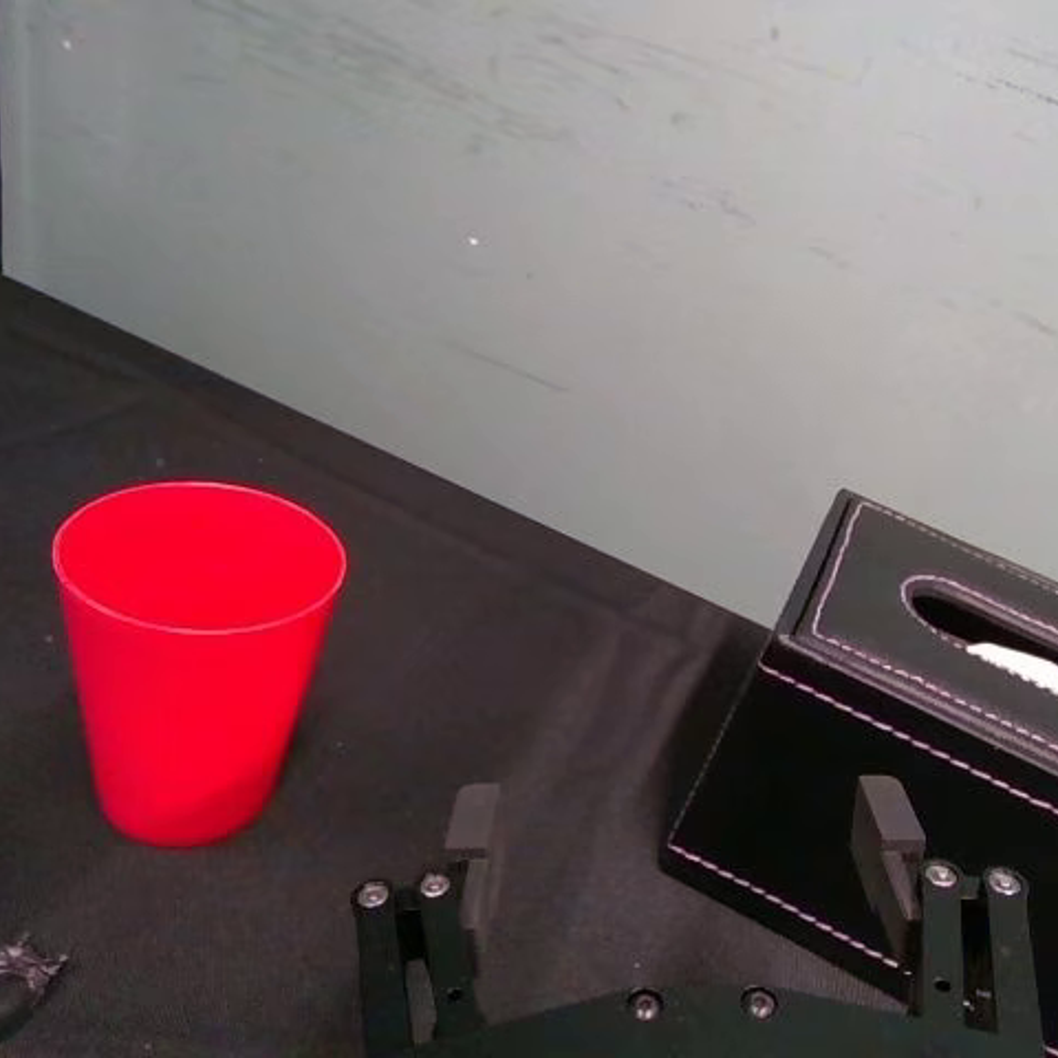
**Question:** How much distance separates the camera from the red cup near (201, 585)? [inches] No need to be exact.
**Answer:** Estimated at 10in.

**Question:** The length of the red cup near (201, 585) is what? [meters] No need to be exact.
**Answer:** My estimate is 0.09m.

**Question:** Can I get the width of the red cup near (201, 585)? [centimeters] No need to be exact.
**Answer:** Maybe 5cm.

